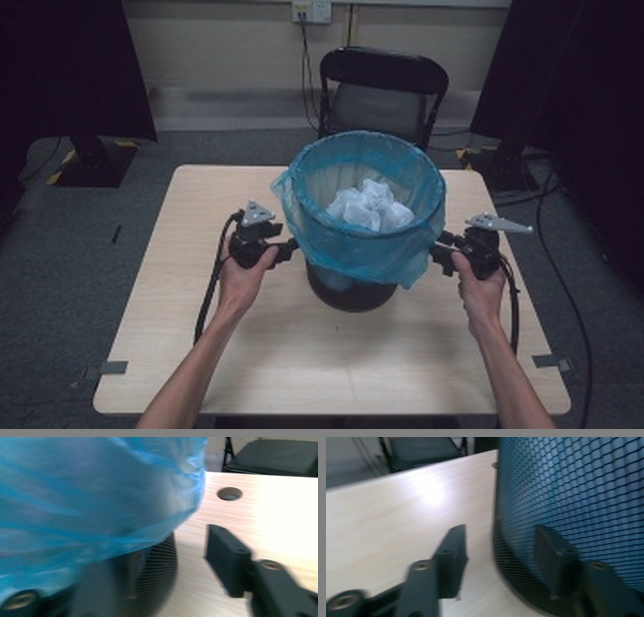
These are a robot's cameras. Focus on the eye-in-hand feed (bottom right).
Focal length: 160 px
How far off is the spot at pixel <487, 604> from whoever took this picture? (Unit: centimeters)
Around 18.9 centimeters.
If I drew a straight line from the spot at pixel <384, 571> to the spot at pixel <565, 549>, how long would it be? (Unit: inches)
Around 8.4 inches.
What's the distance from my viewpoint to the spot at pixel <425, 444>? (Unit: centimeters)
Around 97.2 centimeters.
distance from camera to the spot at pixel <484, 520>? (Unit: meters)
Around 0.278 meters.
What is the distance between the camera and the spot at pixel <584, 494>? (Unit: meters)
Around 0.087 meters.
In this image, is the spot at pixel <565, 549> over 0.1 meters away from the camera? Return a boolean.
False
